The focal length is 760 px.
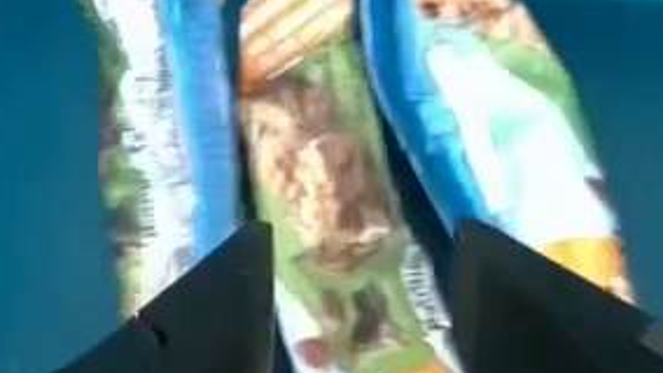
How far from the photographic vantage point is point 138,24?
0.142 metres

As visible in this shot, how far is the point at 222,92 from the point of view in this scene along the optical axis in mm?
146

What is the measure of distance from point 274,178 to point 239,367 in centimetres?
6.4

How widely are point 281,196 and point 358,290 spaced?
0.070 feet

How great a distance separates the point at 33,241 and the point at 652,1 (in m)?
0.153

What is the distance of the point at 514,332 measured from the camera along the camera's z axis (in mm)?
86

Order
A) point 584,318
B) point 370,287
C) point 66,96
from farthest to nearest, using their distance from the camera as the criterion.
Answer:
point 66,96
point 370,287
point 584,318

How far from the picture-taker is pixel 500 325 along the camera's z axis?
90 mm

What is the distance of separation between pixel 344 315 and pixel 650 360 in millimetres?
63

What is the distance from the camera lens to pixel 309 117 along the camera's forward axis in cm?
13.9

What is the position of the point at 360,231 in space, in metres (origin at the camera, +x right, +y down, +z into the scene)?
(0.005, 0.007, 0.131)

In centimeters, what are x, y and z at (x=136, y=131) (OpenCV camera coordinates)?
(-3.5, -1.0, 13.5)

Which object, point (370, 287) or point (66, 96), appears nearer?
point (370, 287)

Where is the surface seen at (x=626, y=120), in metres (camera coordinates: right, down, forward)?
(0.066, -0.015, 0.175)

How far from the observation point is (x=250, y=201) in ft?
0.463

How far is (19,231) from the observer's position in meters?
0.162

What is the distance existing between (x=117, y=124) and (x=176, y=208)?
0.020 meters

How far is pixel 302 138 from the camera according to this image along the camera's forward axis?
0.453ft

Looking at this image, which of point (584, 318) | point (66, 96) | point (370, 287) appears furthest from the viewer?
point (66, 96)

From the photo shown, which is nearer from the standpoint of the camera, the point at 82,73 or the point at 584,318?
the point at 584,318

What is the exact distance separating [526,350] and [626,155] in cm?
10.2

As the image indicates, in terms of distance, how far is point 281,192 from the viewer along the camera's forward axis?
0.135m

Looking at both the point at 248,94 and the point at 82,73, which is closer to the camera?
the point at 248,94
